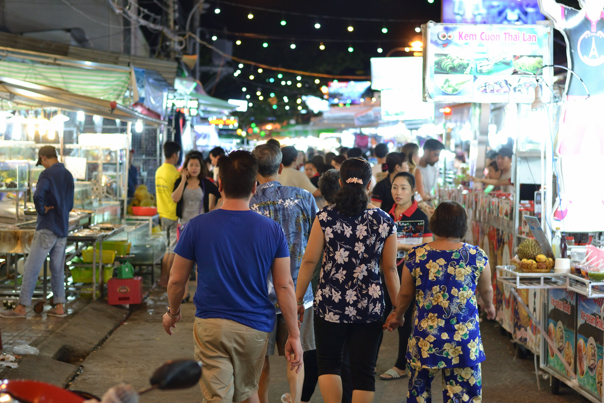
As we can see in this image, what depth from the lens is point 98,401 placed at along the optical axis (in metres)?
1.82

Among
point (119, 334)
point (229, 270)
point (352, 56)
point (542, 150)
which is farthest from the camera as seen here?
point (352, 56)

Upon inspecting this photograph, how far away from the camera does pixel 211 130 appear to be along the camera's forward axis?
21297 mm

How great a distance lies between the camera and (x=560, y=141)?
4.90 meters

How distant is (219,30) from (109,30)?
14158 mm

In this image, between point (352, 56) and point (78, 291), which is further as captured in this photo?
point (352, 56)

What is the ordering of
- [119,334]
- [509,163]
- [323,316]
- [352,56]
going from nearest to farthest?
[323,316] → [119,334] → [509,163] → [352,56]

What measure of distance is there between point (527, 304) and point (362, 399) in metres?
2.85

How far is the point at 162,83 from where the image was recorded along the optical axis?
13.3 m

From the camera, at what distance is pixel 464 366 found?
11.3ft

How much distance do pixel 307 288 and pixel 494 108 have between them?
1157 cm

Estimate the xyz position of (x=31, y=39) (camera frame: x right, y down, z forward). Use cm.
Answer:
(-587, -352, 1244)

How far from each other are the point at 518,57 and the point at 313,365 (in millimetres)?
3491

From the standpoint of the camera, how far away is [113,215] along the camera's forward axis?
1108 centimetres

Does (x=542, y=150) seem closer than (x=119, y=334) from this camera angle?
Yes

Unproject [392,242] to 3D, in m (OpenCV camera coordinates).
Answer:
(0.59, 0.27, 3.75)

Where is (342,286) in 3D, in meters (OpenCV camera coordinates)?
(0.26, 0.55, 3.69)

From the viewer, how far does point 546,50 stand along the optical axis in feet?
17.8

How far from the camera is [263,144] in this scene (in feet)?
13.9

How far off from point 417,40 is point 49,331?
45.2 feet

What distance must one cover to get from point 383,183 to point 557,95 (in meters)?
1.97

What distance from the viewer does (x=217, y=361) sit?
119 inches

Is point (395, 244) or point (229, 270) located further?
point (395, 244)
